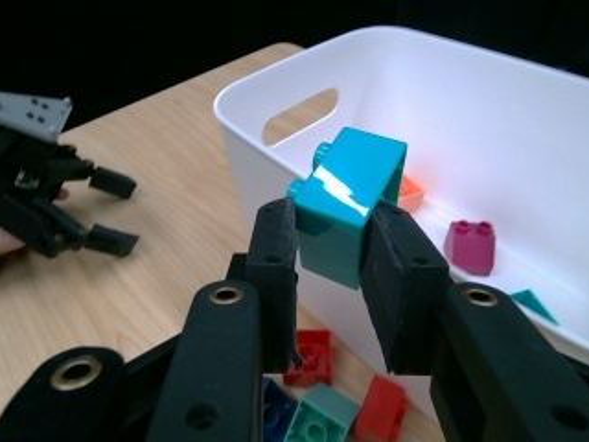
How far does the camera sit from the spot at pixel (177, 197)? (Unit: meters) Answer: Roughly 0.412 meters
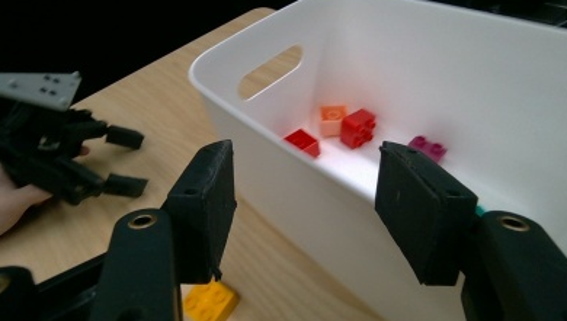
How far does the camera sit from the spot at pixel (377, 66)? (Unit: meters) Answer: Roughly 0.308 meters
